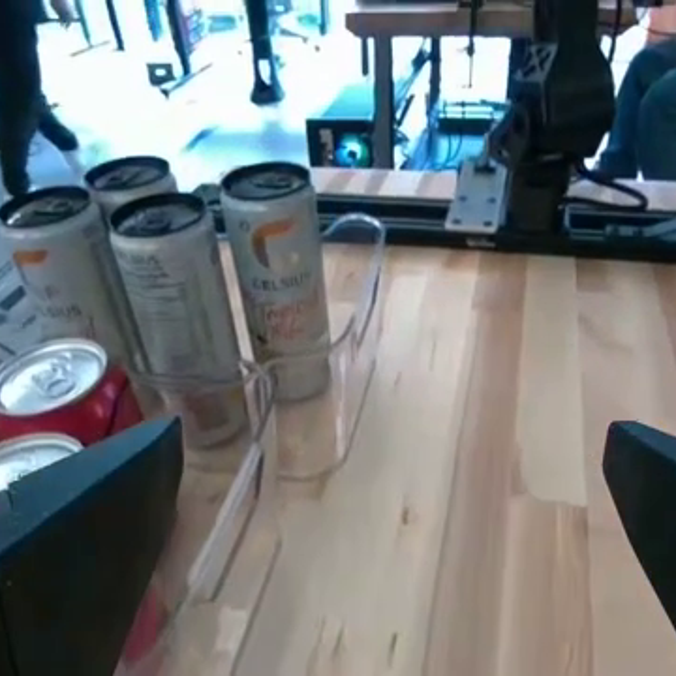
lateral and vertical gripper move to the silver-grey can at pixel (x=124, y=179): 14.9 cm to the left, 2.2 cm up
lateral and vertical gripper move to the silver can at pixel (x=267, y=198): 5.4 cm to the left, 1.4 cm up
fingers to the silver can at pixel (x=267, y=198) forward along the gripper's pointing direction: 26.2 cm
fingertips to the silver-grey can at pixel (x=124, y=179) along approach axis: 30.0 cm
